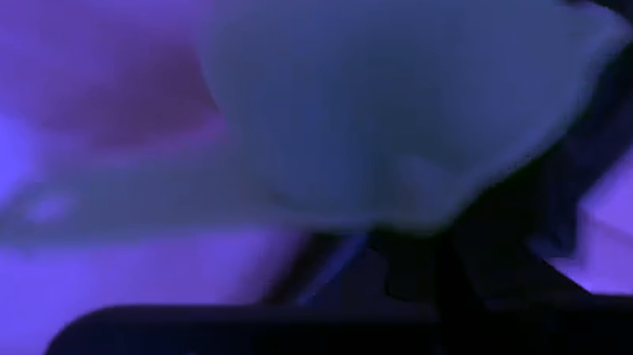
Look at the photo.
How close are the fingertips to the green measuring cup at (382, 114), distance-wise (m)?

0.025 m

